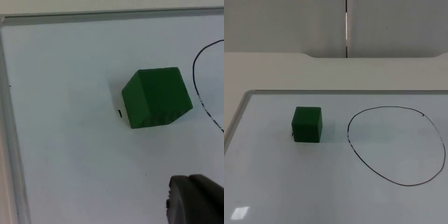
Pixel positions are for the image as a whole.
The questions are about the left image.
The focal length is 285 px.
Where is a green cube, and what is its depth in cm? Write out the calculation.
Location: (157, 97)
Edges: (124, 105), (185, 87)
Size in pixels = √((185 − 124)² + (105 − 87)²) = 64 px
True size ≈ 6.9 cm
Distance = focal length × true size ÷ size in pixels = 285 × 6.9 ÷ 64 = 30.7 cm
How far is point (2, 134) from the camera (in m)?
0.300
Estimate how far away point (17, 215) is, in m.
0.271
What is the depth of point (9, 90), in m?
0.322
